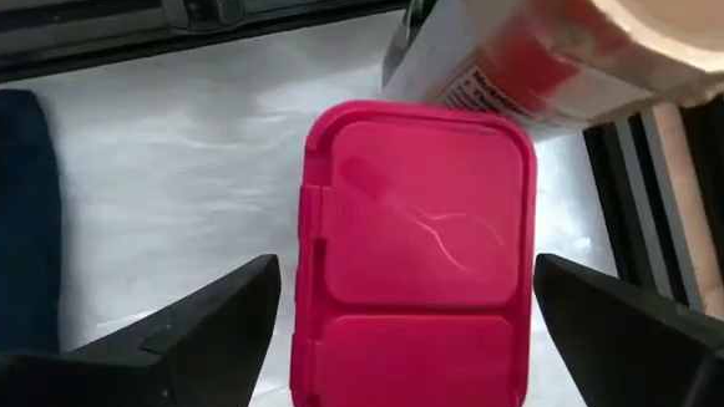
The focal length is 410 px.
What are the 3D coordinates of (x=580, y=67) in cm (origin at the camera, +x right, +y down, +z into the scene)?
(3.4, -2.1, 6.2)

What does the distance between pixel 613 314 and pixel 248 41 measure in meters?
0.15

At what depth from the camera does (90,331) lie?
145mm

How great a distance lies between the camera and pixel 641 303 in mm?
73

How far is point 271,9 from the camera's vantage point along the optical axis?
14.3cm

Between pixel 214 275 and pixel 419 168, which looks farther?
pixel 214 275

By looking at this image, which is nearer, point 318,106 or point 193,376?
point 193,376

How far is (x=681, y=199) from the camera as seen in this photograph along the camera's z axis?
0.18 m

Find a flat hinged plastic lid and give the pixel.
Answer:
(410, 263)

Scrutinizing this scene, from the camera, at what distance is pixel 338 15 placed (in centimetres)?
15.9

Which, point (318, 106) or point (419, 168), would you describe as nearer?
point (419, 168)

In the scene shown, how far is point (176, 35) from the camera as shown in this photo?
14.8cm

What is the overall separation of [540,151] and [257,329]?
0.14m

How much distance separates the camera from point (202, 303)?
7.6cm

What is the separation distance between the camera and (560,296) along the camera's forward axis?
0.09m

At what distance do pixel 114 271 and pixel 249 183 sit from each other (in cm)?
5.7

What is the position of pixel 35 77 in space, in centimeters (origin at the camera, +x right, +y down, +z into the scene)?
(-11.4, -4.4, 14.2)

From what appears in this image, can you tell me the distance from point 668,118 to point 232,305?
0.656 ft
